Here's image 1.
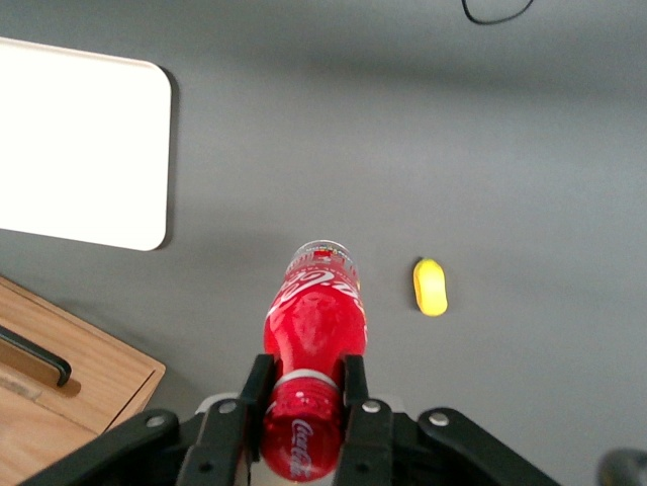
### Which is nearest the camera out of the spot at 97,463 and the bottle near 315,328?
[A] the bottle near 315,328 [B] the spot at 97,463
B

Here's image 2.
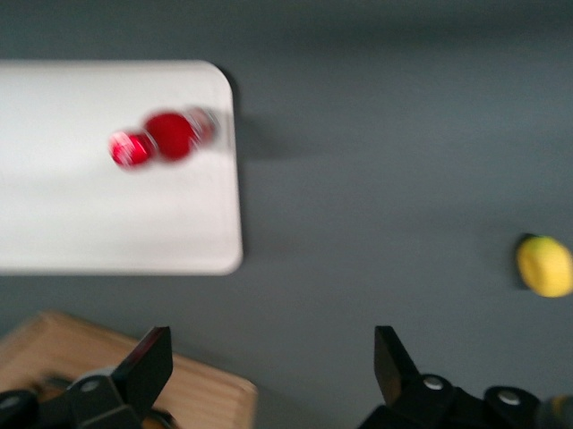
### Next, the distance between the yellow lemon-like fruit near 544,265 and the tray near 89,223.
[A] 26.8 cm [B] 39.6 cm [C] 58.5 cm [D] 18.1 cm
C

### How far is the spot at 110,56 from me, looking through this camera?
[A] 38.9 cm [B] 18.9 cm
A

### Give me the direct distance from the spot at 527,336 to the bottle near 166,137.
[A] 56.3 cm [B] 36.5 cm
A

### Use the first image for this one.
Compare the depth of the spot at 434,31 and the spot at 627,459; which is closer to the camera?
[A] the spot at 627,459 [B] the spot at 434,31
B

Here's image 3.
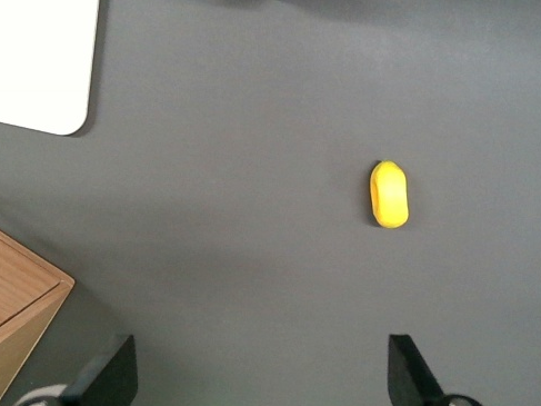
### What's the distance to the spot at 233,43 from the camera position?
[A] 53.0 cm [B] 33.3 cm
A

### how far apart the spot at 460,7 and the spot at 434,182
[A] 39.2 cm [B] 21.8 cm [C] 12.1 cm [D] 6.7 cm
B

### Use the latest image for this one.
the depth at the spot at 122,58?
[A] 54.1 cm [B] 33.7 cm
A

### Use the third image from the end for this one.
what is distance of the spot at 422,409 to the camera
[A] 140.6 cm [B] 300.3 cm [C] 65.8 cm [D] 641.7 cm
C

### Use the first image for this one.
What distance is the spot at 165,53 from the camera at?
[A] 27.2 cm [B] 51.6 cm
B

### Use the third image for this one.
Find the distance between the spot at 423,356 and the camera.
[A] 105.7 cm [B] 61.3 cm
B

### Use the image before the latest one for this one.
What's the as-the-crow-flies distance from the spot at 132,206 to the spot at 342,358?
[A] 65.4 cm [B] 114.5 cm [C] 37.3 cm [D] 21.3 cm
C

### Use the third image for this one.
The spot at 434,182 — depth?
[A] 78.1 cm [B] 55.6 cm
B

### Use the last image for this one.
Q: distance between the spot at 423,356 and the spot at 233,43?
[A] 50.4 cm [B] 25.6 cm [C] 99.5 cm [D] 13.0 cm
A

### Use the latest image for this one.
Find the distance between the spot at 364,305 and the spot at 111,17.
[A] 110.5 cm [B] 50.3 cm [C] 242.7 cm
B

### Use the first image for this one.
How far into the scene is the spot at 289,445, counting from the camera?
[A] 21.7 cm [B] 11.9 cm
B

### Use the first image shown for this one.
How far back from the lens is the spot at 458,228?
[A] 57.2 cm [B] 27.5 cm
A

